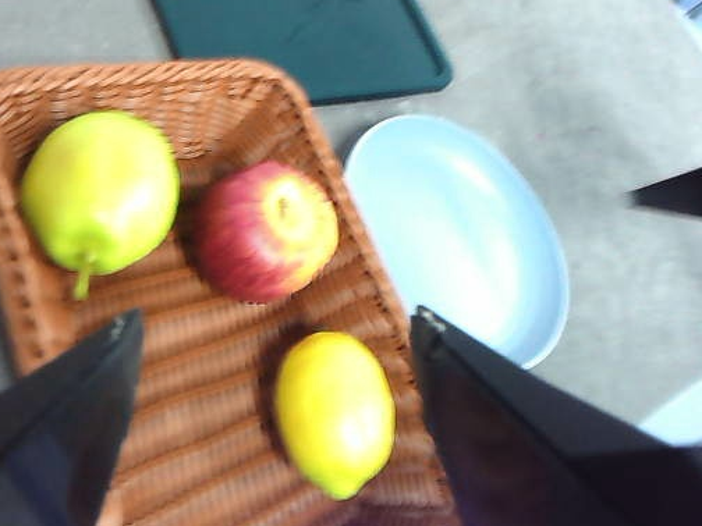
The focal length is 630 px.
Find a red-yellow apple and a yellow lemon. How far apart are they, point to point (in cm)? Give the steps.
Red-yellow apple: pixel (265, 231), depth ≈ 31.2 cm
Yellow lemon: pixel (336, 413), depth ≈ 29.9 cm
Difference across the image ≈ 9.2 cm
Depth difference = 31.2 - 29.9 = 1.3 cm
Distance = √(difference across the image² + depth difference²) = √(9.2² + 1.3²) = 9.3 cm
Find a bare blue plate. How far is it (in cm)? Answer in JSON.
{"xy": [456, 234], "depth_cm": 49.0}
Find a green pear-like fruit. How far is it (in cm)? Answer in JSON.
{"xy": [98, 191], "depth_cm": 27.7}
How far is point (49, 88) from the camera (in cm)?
31.1
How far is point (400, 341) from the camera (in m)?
0.340
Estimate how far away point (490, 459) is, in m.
0.096
